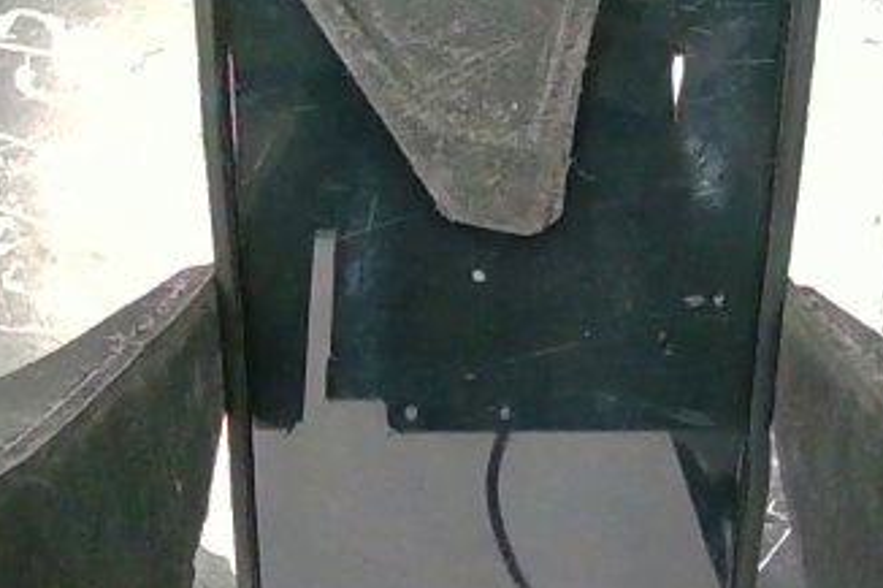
distance from fingertips to the dark phone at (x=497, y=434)? (Unit: mm) Leave out the unit. Answer: 18
